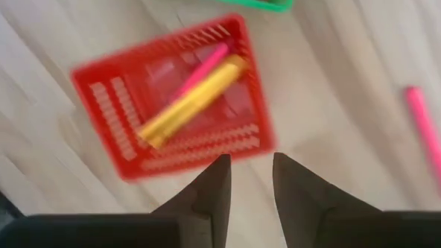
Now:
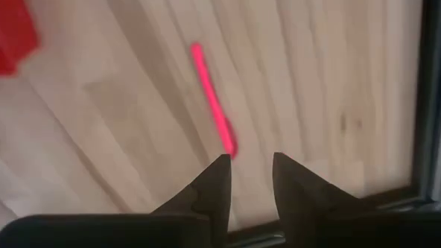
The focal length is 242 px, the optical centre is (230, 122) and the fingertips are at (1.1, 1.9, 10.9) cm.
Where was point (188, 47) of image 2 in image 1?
[400, 91]
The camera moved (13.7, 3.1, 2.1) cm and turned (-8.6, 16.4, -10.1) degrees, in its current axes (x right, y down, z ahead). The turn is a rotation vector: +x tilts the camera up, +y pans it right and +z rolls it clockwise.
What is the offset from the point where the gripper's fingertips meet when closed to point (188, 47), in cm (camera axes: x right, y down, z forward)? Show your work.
In image 1: (400, 91)
Lens distortion: small
Corrected for the turn = (400, 91) rotated by (8.6, -16.4, 10.1) degrees = (320, 82)
Shift in x = 320 - 188 = 132 px
Pixels from centre = 320 - 230 = 90 px
Depth = (focal length * move right - pixels from centre * move ahead) / shift = (242 * 13.7 - 90 * 2.1) / 132 = (3315.4 - 189) / 132 = 3126.4 / 132 = 23.7 cm
Right of the camera = (x - centre x) * depth / focal length = (188 - 230) * 23.7 / 242 = -4.1 cm
Down from the camera = (y - centre y) * depth / focal length = (47 - 122) * 23.7 / 242 = -7.3 cm
From the fingertips = (right, down, depth) - fingertips = (-4.1, -7.3, 23.7) - (1.1, 1.9, 10.9) = (-5.2, -9.2, 12.8) cm
If I closed now, would that point be between the fingertips? no
